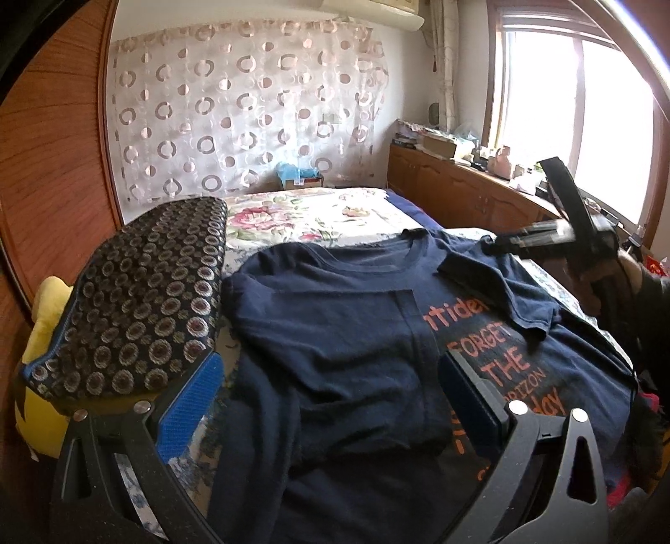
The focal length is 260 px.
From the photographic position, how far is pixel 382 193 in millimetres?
1429

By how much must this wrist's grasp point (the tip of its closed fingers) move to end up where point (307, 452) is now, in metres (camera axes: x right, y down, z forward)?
(-0.012, 0.069, 0.005)

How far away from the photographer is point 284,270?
300 mm

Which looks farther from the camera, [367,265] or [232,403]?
[367,265]

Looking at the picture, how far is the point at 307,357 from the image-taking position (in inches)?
7.72

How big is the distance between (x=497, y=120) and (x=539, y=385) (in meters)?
2.101

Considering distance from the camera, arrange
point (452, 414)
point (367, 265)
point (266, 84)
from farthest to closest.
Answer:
point (266, 84) → point (367, 265) → point (452, 414)

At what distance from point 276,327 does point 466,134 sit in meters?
2.168

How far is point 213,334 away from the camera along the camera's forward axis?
159 millimetres

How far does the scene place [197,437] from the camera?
0.460 ft

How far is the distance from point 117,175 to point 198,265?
6.690 feet

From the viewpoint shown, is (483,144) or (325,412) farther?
(483,144)

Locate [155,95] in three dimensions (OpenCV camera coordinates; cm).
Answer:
(-119.0, -129.4, 112.7)

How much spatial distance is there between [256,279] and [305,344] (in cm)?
11.0

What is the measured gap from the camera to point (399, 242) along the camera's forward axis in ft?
1.238

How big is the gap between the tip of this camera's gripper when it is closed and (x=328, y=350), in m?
0.077

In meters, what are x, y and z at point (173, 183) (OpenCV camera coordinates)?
(-1.148, -0.744, 1.586)

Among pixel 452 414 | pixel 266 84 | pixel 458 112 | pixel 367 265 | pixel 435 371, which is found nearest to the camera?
pixel 452 414

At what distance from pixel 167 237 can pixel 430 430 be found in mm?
291

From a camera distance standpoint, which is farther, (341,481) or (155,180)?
(155,180)

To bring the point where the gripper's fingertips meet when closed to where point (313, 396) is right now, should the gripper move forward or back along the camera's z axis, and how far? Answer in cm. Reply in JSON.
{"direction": "forward", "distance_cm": 4.2}

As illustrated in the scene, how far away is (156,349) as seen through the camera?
0.127m

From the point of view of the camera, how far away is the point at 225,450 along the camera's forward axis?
12.7 centimetres

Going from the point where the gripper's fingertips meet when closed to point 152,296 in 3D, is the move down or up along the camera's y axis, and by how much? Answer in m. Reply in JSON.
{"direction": "up", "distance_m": 0.025}

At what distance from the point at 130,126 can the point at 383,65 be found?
78.55 inches

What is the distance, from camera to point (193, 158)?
5.066 feet

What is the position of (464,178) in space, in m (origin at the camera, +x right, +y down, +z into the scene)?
(0.876, -0.672, 1.409)
